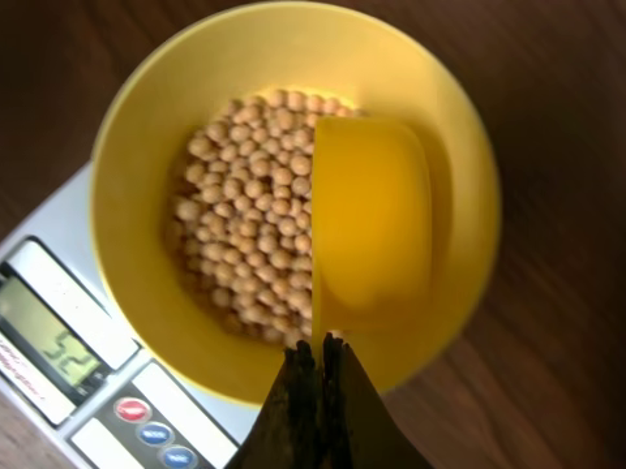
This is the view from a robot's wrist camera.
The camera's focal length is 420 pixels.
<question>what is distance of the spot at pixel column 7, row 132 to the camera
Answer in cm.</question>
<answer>Somewhere near 19.6 centimeters.</answer>
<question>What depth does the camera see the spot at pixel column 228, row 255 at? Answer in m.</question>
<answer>Estimated at 0.151 meters.</answer>
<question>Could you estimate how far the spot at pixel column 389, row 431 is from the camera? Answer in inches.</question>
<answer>About 2.4 inches from the camera.</answer>
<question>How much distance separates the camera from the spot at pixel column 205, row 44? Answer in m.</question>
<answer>About 0.126 meters.</answer>
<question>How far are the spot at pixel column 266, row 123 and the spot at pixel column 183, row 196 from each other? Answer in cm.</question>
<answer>It's about 4.1 centimeters.</answer>
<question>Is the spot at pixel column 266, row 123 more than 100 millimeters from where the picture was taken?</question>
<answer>yes</answer>
